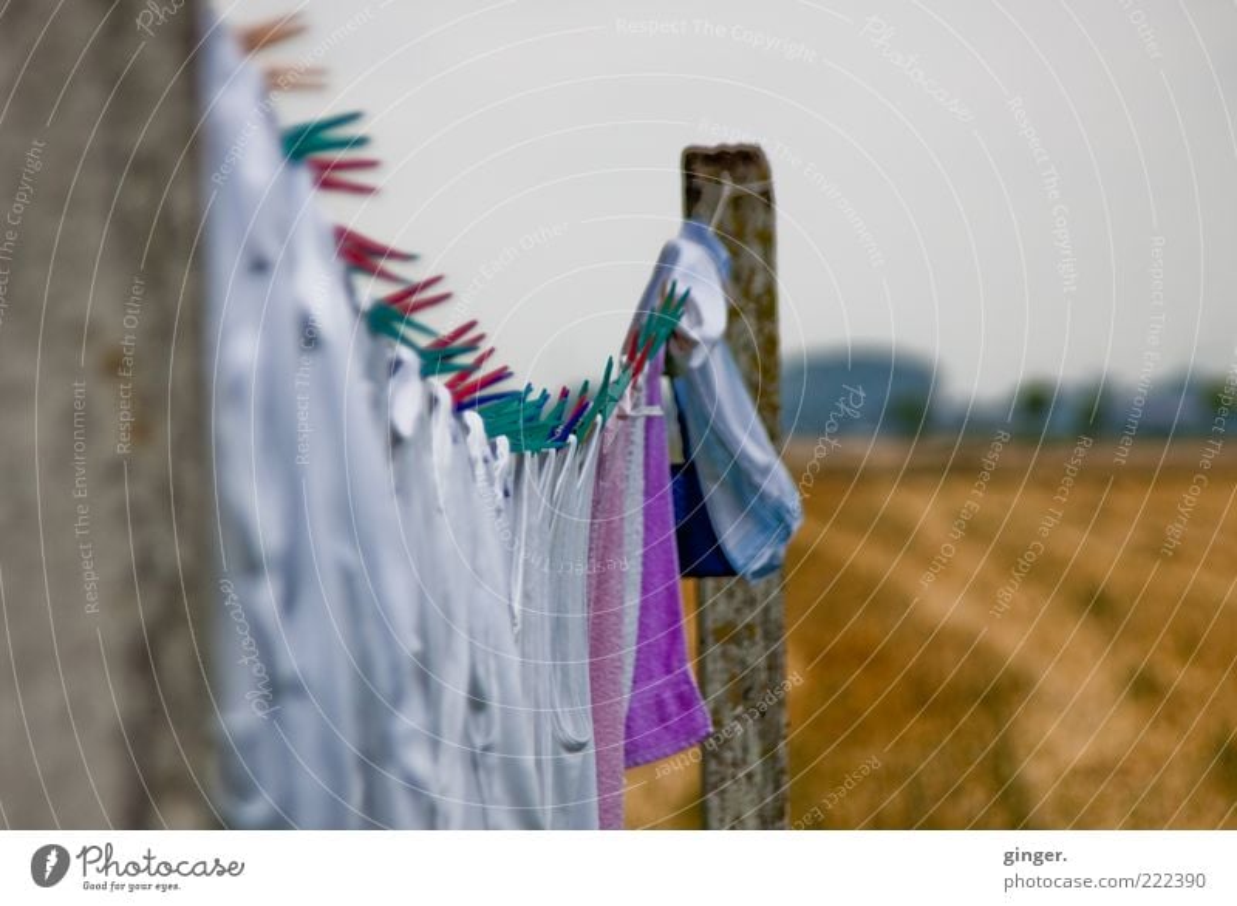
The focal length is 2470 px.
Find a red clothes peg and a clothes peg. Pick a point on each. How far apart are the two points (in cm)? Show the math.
Red clothes peg: at (368, 245), depth ≈ 197.9 cm
Clothes peg: at (320, 136), depth ≈ 190.8 cm
Offset across the image ≈ 8.3 cm
Depth offset = 197.9 − 190.8 = 7.1 cm
Distance = √(offset across the image² + depth offset²) = √(8.3² + 7.1²) = 10.9 cm
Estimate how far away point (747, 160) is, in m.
2.91
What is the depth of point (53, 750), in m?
1.58
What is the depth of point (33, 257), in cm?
162.4
